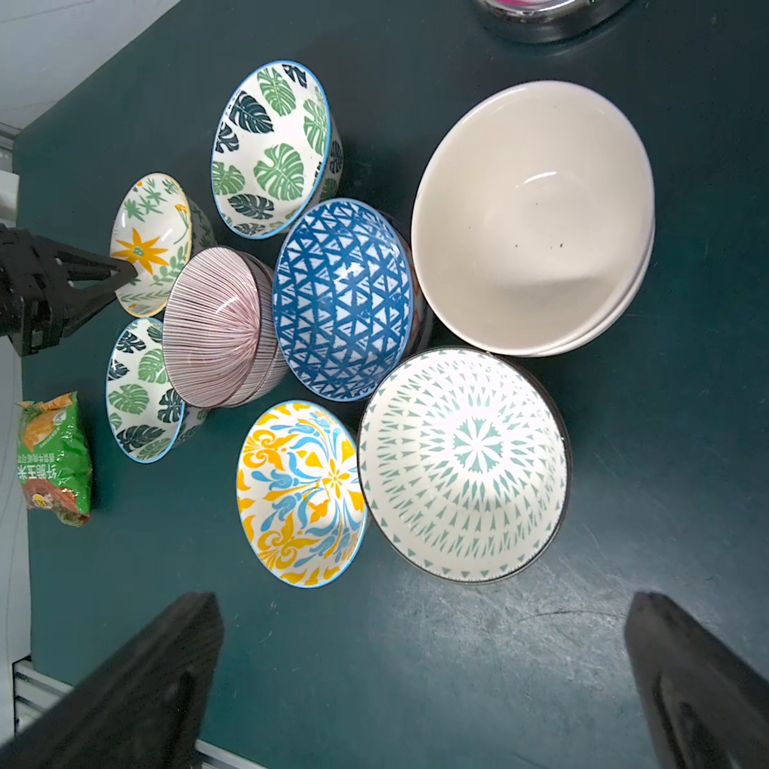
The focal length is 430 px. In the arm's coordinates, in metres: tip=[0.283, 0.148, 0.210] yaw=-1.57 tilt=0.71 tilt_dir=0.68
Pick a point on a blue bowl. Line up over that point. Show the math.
Blue bowl: at (343, 286)
Spot straight below the gripper: (543, 503)
Gap right in the picture: about -0.149 m
Gap up in the picture: about 0.129 m
Picture right, in the arm's axes = (cos(yaw), sin(yaw)) = (cos(-1.57), sin(-1.57)) = (0.001, -1.000)
Picture up, in the arm's axes = (-sin(yaw), cos(yaw)) = (1.000, 0.001)
Move = gap right * picture right + gap up * picture up = -0.149 * (0.001, -1.000) + 0.129 * (1.000, 0.001) = (0.129, 0.149) m
Goal = tip + move = (0.283, 0.148) + (0.129, 0.149) = (0.412, 0.297) m
Length of the move = sqrt(0.129^2 + 0.149^2) = 0.197 m
Lined up before the move (within 0.02 m)? 0.197 >= 0.02, so no
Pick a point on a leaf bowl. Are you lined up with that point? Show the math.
Leaf bowl: at (150, 414)
Spot straight below the gripper: (543, 503)
Gap right in the picture: about -0.390 m
Gap up in the picture: about 0.036 m
Picture right, in the arm's axes = (cos(yaw), sin(yaw)) = (cos(-1.57), sin(-1.57)) = (0.001, -1.000)
Picture up, in the arm's axes = (-sin(yaw), cos(yaw)) = (1.000, 0.001)
Move = gap right * picture right + gap up * picture up = -0.390 * (0.001, -1.000) + 0.036 * (1.000, 0.001) = (0.036, 0.390) m
Goal = tip + move = (0.283, 0.148) + (0.036, 0.390) = (0.319, 0.538) m
Length of the move = sqrt(0.036^2 + 0.390^2) = 0.392 m
Lined up (within 0.02 m)? 0.392 >= 0.02, so no
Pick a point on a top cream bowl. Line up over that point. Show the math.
Top cream bowl: at (535, 193)
Spot straight below the gripper: (543, 503)
Gap right in the picture: about -0.005 m
Gap up in the picture: about 0.159 m
Picture right, in the arm's axes = (cos(yaw), sin(yaw)) = (cos(-1.57), sin(-1.57)) = (0.001, -1.000)
Picture up, in the arm's axes = (-sin(yaw), cos(yaw)) = (1.000, 0.001)
Move = gap right * picture right + gap up * picture up = -0.005 * (0.001, -1.000) + 0.159 * (1.000, 0.001) = (0.159, 0.005) m
Goal = tip + move = (0.283, 0.148) + (0.159, 0.005) = (0.442, 0.153) m
Length of the move = sqrt(0.159^2 + 0.005^2) = 0.159 m
Lined up before the move (within 0.02 m)? 0.159 >= 0.02, so no
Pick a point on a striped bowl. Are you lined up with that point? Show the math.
Striped bowl: at (223, 356)
Spot straight below the gripper: (543, 503)
Gap right in the picture: about -0.268 m
Gap up in the picture: about 0.084 m
Picture right, in the arm's axes = (cos(yaw), sin(yaw)) = (cos(-1.57), sin(-1.57)) = (0.001, -1.000)
Picture up, in the arm's axes = (-sin(yaw), cos(yaw)) = (1.000, 0.001)
Move = gap right * picture right + gap up * picture up = -0.268 * (0.001, -1.000) + 0.084 * (1.000, 0.001) = (0.084, 0.268) m
Goal = tip + move = (0.283, 0.148) + (0.084, 0.268) = (0.367, 0.416) m
Length of the move = sqrt(0.084^2 + 0.268^2) = 0.281 m
Lined up (within 0.02 m)? 0.281 >= 0.02, so no
